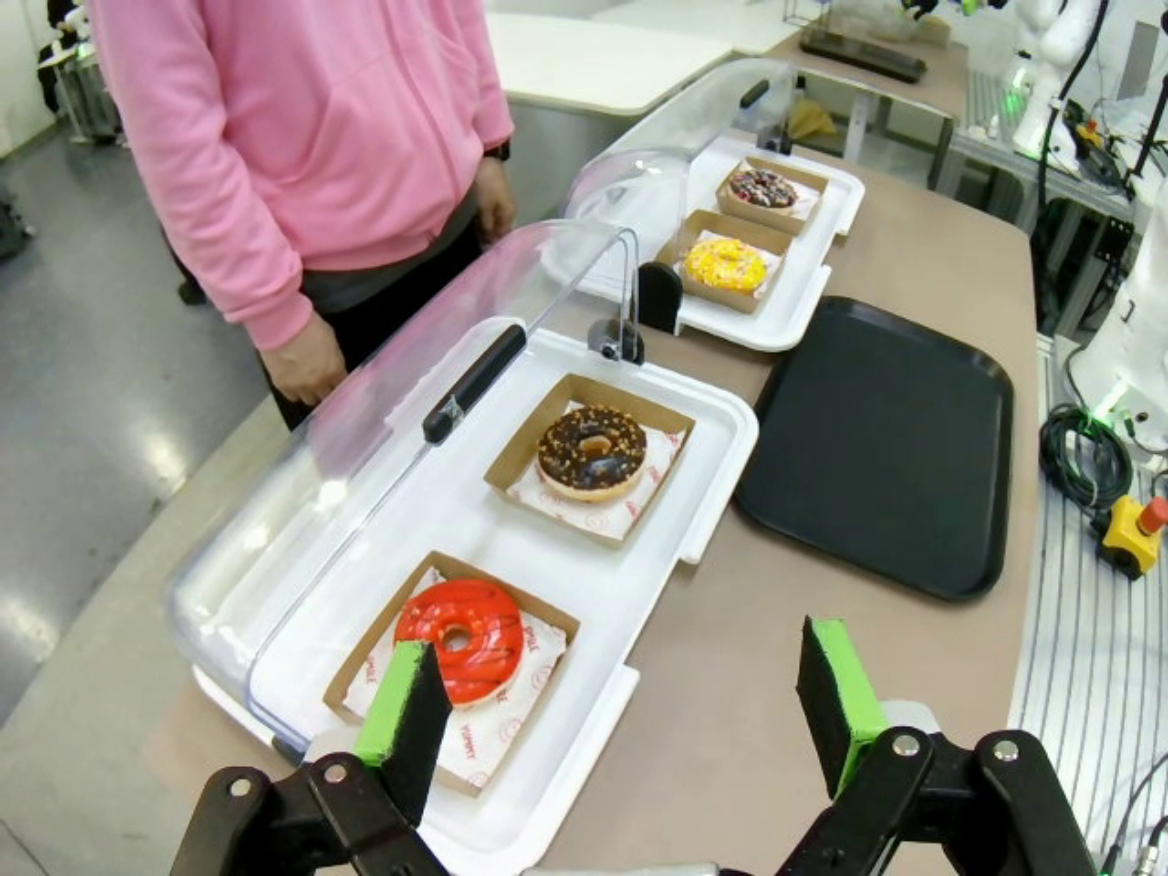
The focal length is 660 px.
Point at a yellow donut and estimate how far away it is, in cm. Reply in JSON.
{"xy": [723, 263], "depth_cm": 71.9}
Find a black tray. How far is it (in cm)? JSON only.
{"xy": [878, 466], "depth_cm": 58.0}
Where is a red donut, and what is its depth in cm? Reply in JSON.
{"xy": [464, 610], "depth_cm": 45.1}
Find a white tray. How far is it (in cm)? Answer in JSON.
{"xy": [444, 510], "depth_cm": 54.7}
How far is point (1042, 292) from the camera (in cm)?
172.1
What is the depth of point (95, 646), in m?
1.25
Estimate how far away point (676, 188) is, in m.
0.63
